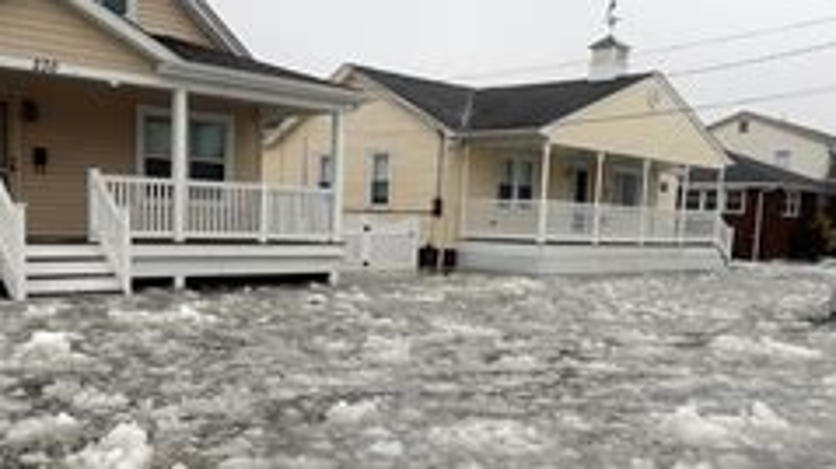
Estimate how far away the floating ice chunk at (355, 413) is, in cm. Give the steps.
Edge pixels: (324, 414), (379, 410)
Actual size ≈ 37.1 cm
Apparent size = √((379 - 324)² + (414 - 410)²) = 55 px
Focal length ≈ 910 px
Distance from the camera = focal length × actual size / apparent size = 910 × 37.1 / 55 = 613.8 cm
